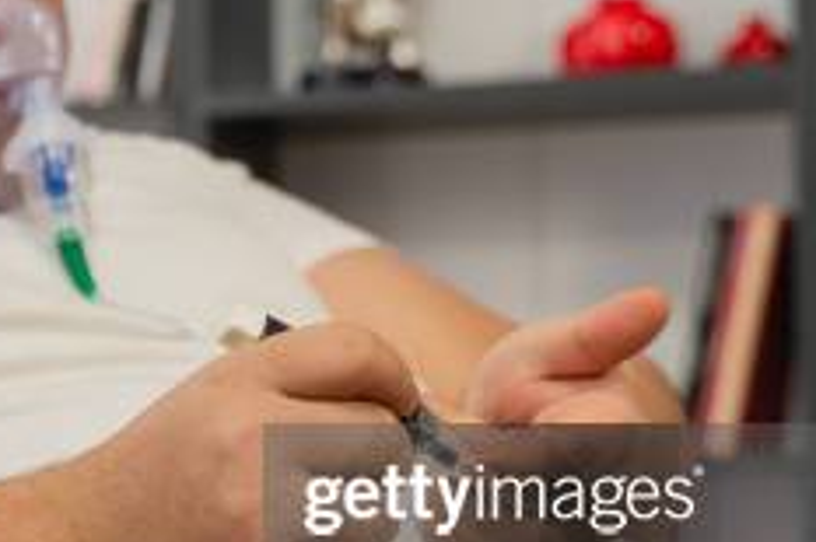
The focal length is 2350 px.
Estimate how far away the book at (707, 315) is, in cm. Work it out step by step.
Endpoints: (723, 209), (691, 421)
True size: about 23.2 cm
Size in pixels = sqrt((723 - 691)^2 + (421 - 209)^2) = 214 px
Distance from the camera = focal length * true size / size in pixels = 2350 * 23.2 / 214 = 254.8 cm
